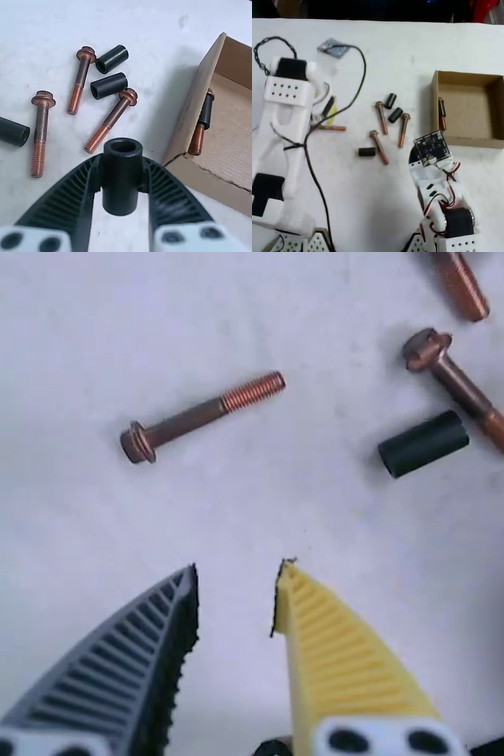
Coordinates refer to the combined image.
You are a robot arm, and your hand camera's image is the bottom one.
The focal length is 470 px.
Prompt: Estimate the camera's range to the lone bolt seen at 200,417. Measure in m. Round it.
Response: Estimated at 0.22 m.

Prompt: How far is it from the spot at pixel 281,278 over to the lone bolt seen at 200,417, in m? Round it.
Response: My estimate is 0.07 m.

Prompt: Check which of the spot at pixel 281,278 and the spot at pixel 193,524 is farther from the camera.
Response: the spot at pixel 193,524

